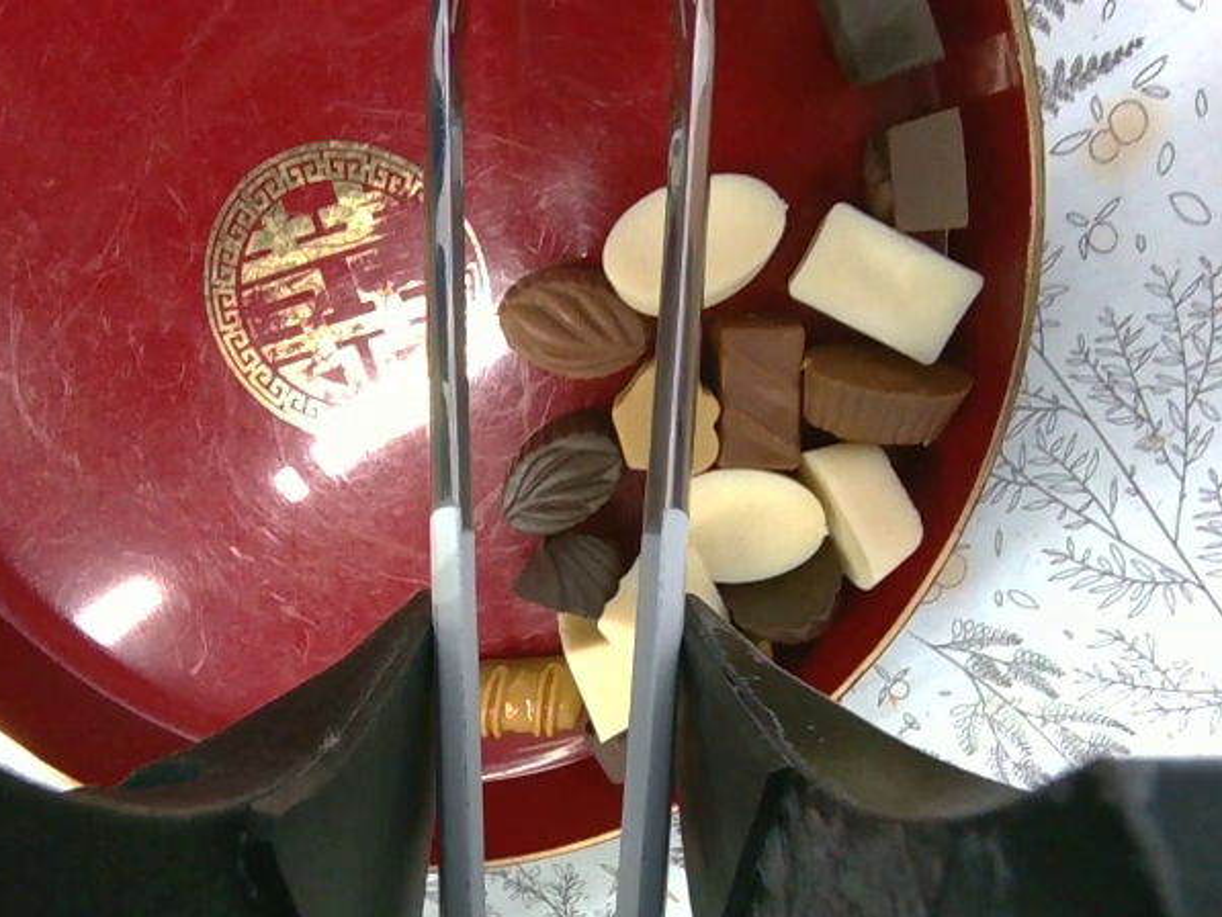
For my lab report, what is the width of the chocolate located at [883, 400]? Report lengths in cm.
2.1 cm
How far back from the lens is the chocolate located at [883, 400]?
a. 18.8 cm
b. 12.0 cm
a. 18.8 cm
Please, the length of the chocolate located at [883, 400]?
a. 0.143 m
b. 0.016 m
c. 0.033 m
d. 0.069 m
c. 0.033 m
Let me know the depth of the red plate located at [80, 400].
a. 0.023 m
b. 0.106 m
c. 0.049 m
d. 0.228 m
d. 0.228 m
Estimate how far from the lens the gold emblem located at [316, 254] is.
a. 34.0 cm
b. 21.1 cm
b. 21.1 cm
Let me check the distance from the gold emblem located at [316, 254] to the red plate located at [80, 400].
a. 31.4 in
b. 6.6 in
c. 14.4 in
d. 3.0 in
d. 3.0 in
